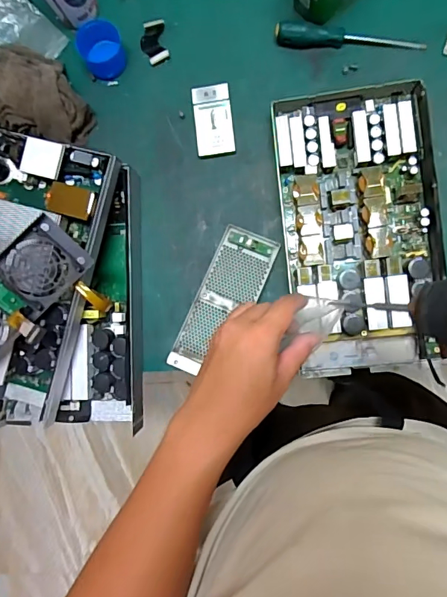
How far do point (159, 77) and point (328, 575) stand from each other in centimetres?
67.6

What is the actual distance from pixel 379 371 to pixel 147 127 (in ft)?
1.668

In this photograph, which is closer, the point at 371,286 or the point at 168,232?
the point at 371,286

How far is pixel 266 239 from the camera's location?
2.138 feet

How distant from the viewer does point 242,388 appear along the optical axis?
34.3 centimetres

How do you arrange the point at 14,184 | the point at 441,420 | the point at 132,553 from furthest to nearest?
the point at 14,184
the point at 441,420
the point at 132,553

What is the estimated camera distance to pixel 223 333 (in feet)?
1.187

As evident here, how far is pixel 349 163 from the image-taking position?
63.7 cm

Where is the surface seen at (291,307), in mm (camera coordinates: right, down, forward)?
(60, 8, 384)

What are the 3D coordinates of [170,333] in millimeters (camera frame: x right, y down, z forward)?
(-81, 54, 671)

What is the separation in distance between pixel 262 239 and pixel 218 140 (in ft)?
0.529

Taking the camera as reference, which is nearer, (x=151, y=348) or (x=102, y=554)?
(x=102, y=554)

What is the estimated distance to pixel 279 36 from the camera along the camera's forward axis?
24.99 inches

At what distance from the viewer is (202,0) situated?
67.6 centimetres

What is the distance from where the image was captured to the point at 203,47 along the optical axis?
668 millimetres

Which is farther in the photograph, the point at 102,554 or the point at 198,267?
the point at 198,267

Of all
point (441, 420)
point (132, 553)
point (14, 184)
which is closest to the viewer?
point (132, 553)

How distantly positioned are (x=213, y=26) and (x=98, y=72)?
7.46 inches

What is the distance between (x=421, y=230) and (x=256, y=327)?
0.386 metres

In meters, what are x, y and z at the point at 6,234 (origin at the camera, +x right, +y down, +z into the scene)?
(-0.308, -0.090, 0.625)

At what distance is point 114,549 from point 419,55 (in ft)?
2.359

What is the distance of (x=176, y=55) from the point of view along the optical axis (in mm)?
673

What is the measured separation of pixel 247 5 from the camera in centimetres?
66.9
